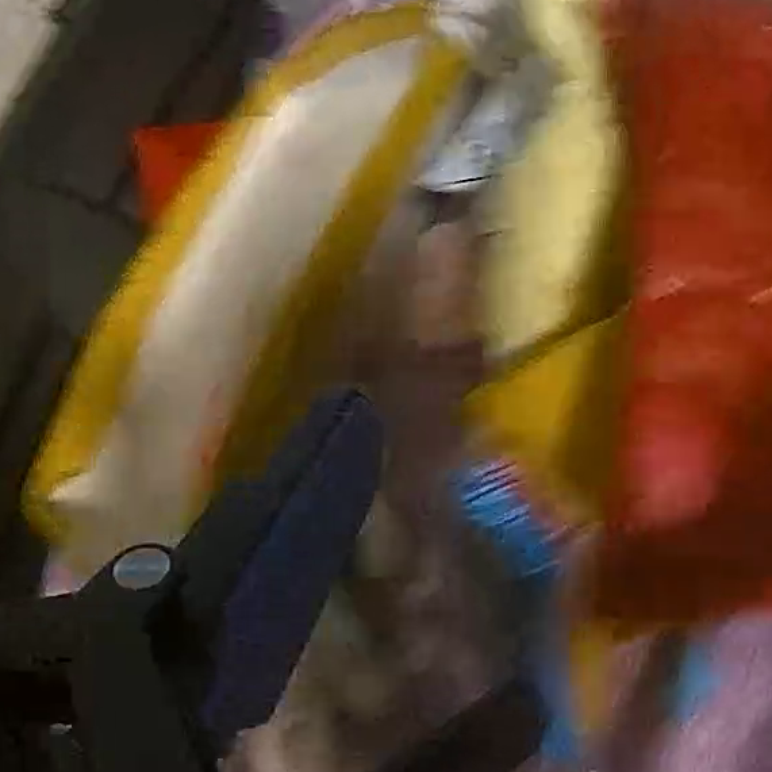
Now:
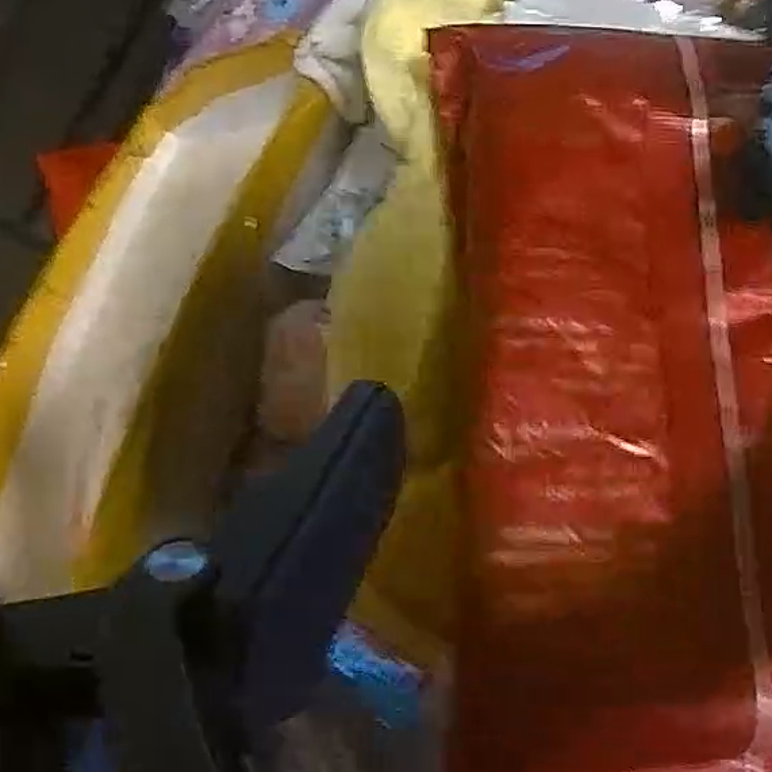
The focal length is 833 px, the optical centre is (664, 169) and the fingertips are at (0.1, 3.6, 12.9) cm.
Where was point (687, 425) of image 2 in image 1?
out of view
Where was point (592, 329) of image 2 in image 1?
[730, 207]
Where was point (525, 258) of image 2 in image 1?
[676, 150]
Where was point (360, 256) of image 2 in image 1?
[517, 166]
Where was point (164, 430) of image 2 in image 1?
[302, 348]
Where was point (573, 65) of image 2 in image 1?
out of view
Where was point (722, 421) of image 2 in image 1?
out of view
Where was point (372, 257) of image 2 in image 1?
[529, 166]
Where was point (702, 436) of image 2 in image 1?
out of view
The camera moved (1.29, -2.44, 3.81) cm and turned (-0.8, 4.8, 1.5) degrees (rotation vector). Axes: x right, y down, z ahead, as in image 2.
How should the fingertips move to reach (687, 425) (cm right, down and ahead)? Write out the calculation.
In image 1: out of view, so can't triangulate
Depth ≈ 13.9 cm
Right of the camera = (x − centre x) × depth / focal length = (687 − 664) × 13.9 / 833 = 0.4 cm
Down from the camera = (y − centre y) × depth / focal length = (425 − 169) × 13.9 / 833 = 4.3 cm
Offset = (right, down, depth) − fingertips = (0.4, 4.3, 13.9) − (0.1, 3.6, 12.9) = (0.3, 0.7, 1.0) cm
Between the fingers? maybe
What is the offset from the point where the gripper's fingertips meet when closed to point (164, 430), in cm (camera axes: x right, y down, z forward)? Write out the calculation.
In image 1: (302, 348)
Lens distortion: too large to triangulate
Depth ≈ 22.3 cm
Right of the camera ≈ -16.1 cm
Down from the camera ≈ 8.4 cm
Offset = (right, down, depth) − fingertips = (-16.1, 8.4, 22.3) − (0.1, 3.6, 12.9) = (-16.2, 4.8, 9.4) cm
Between the fingers? no
